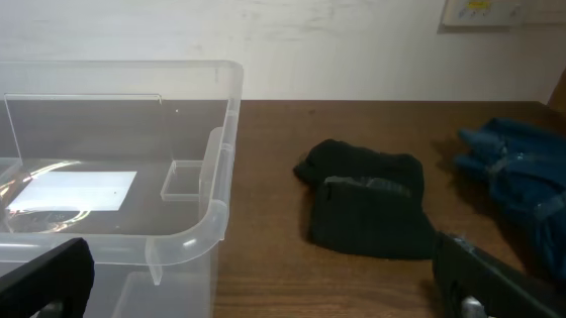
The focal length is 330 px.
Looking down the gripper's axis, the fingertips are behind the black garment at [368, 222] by 17.4 cm.
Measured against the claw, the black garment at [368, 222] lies right.
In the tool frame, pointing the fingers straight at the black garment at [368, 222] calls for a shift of 11.2 cm right and 13.0 cm down.
